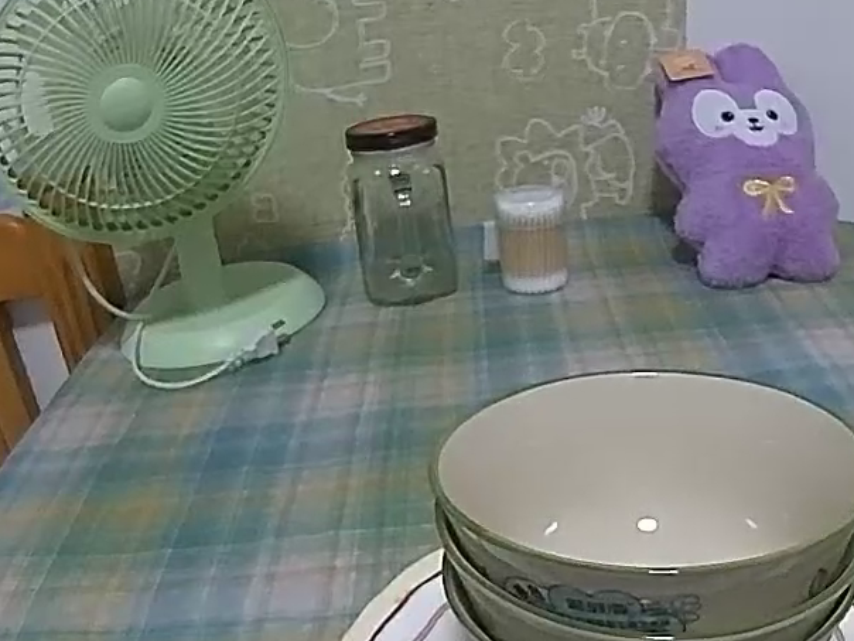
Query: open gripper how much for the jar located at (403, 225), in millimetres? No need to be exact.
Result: 74 millimetres
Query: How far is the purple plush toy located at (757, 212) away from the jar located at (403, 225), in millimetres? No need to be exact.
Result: 269 millimetres
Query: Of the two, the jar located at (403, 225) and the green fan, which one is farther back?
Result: The jar
